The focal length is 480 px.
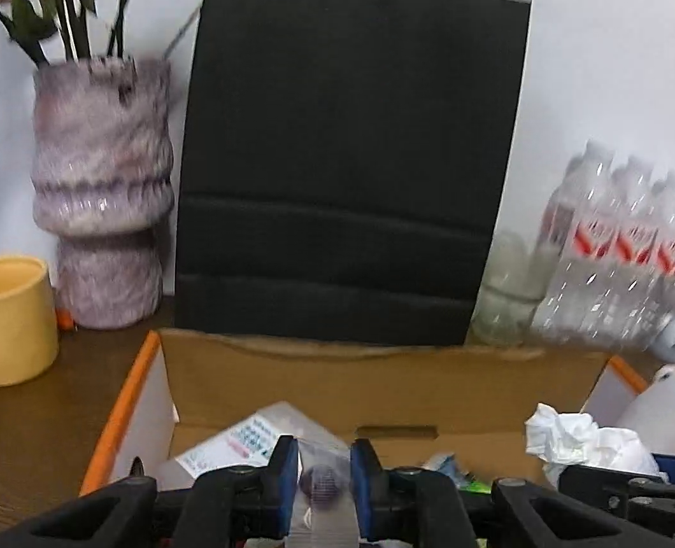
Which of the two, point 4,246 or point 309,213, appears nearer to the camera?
point 309,213

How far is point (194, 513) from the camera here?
2.92 inches

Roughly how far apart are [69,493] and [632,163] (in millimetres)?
605

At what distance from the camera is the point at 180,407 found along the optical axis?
295mm

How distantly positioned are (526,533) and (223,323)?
0.355 meters

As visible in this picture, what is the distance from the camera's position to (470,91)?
344mm

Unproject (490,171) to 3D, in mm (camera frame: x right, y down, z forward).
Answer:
(122, -84, 363)

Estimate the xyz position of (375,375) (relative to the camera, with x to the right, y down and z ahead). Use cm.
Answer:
(2.5, 6.5, 30.3)

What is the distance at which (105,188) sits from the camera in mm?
353

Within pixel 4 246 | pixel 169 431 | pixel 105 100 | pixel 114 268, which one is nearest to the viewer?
pixel 169 431

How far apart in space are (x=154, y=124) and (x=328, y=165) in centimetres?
15.3

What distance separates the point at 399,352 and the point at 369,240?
0.385 ft

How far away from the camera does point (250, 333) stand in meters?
0.403

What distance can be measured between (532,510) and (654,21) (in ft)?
1.969

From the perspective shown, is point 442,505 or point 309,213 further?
point 309,213

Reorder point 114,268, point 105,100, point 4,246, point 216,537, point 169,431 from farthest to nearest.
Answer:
point 4,246
point 114,268
point 105,100
point 169,431
point 216,537

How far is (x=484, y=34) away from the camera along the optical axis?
1.077ft

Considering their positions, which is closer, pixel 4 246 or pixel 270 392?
pixel 270 392

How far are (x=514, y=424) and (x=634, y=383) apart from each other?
0.100 meters

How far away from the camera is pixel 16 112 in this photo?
43.2 cm

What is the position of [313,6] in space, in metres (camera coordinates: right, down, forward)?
(-0.017, -0.209, 0.328)

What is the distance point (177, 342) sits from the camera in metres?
0.278

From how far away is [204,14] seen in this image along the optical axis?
317mm
